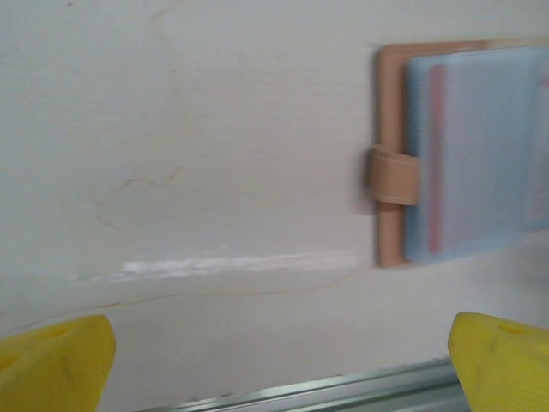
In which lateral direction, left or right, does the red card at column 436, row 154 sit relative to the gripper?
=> right
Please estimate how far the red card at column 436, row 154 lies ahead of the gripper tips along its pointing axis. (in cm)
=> 7.8 cm
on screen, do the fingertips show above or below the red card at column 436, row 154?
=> below
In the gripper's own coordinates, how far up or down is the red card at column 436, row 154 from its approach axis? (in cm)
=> up: 2.7 cm
